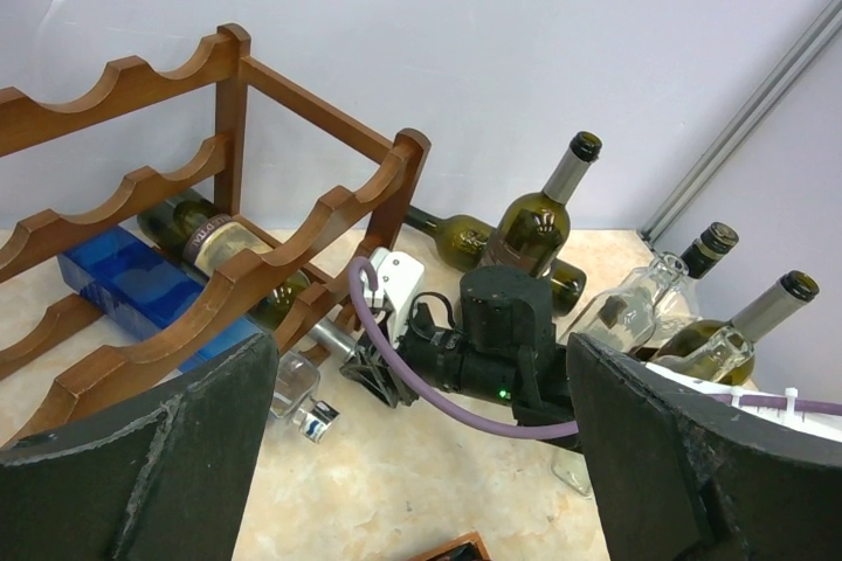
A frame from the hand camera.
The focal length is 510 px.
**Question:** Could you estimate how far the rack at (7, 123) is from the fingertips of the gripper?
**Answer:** 351 mm

